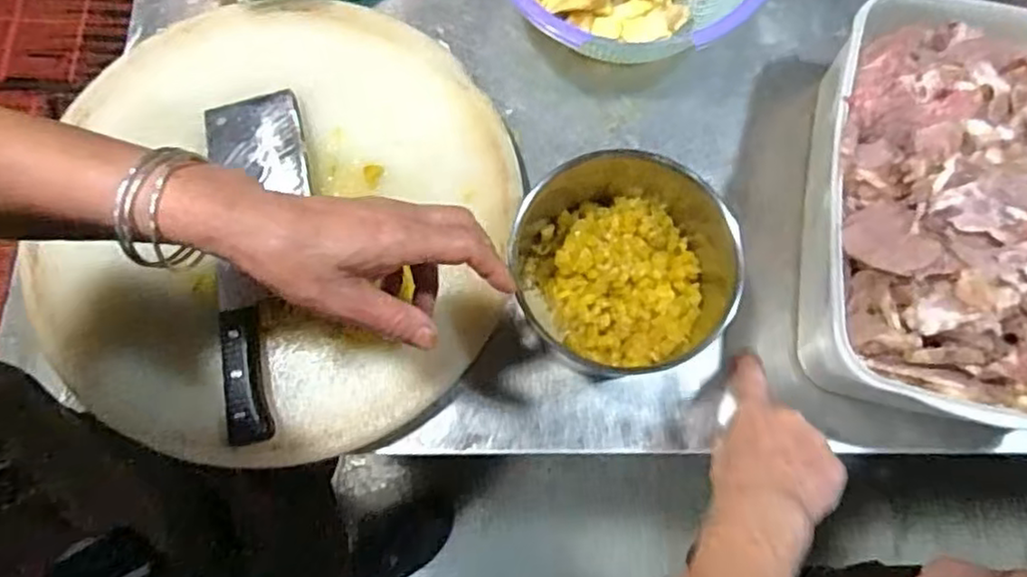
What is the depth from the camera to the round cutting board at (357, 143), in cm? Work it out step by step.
Edge pixels: (22, 244), (507, 244)
Actual size parallel to the image plane ~ 39.2 cm
Size in pixels = 507 - 22 = 485 px
Focal length ~ 680 px
Depth = focal length * actual size / size in pixels = 680 * 39.2 / 485 = 55.0 cm
